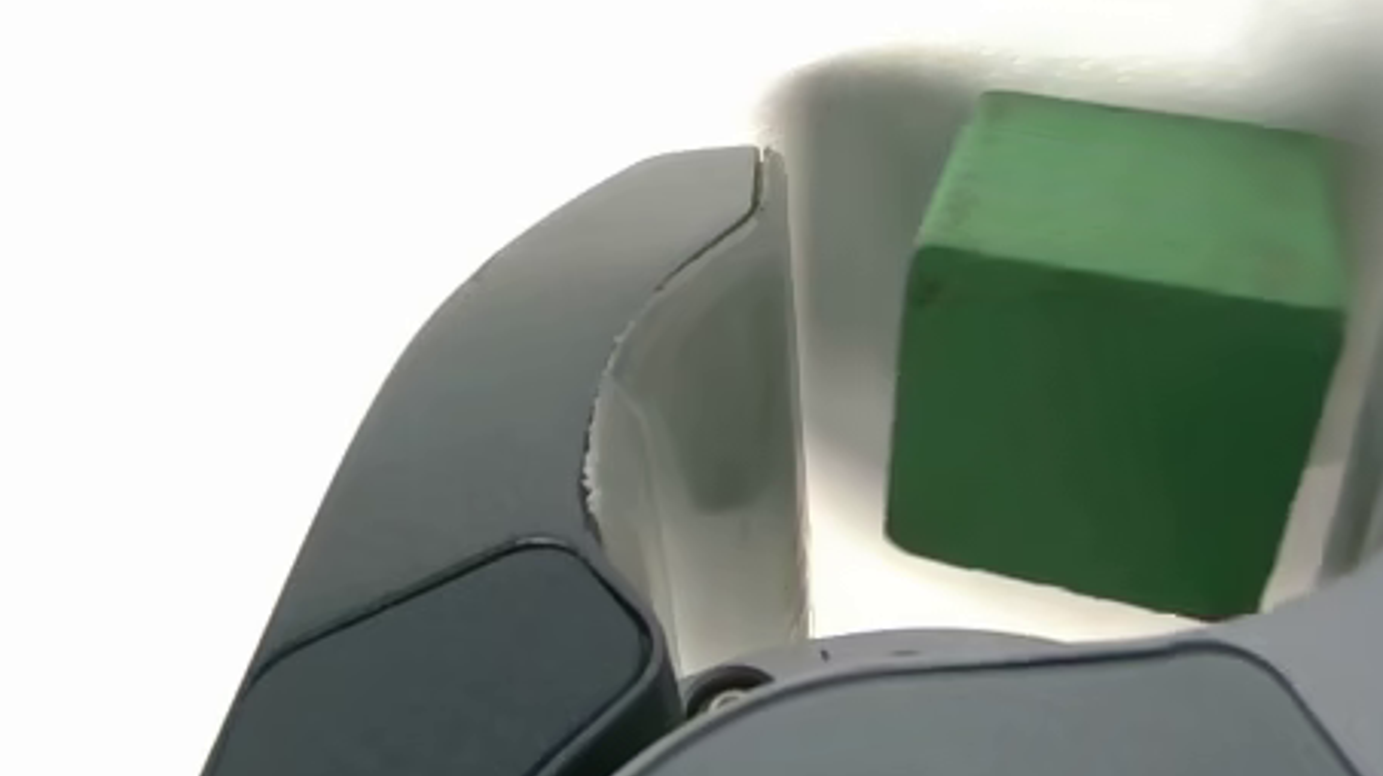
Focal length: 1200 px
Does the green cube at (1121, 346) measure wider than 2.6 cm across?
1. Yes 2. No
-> 1
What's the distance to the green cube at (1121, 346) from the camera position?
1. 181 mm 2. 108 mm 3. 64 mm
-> 2
